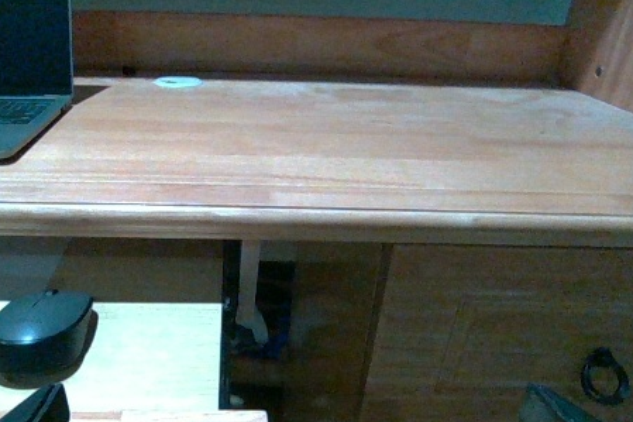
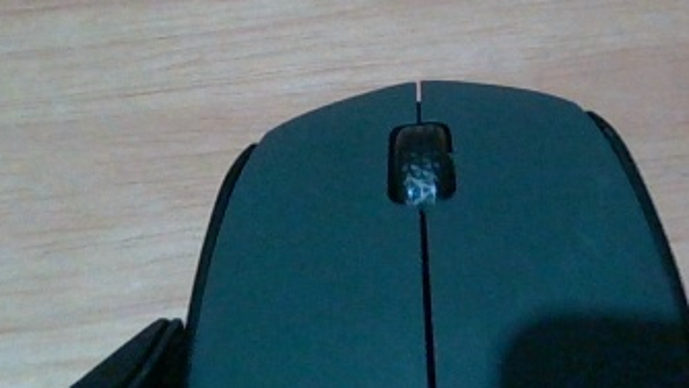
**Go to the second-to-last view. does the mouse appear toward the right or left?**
Left.

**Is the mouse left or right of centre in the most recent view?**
Right.

